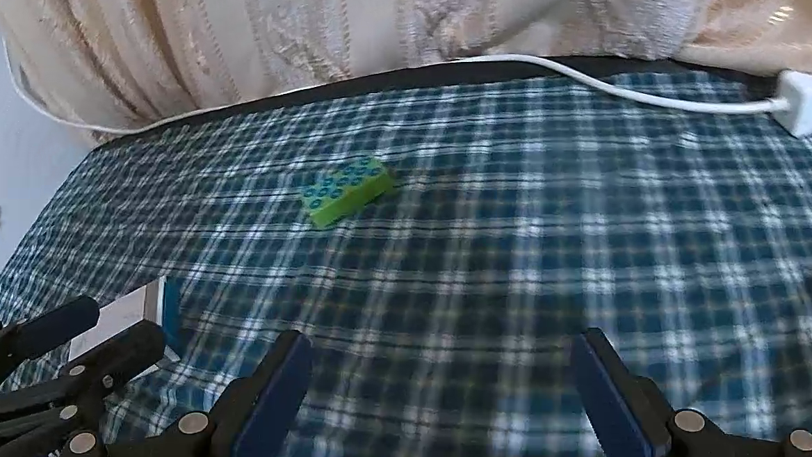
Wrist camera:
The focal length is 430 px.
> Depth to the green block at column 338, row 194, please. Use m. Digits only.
0.277
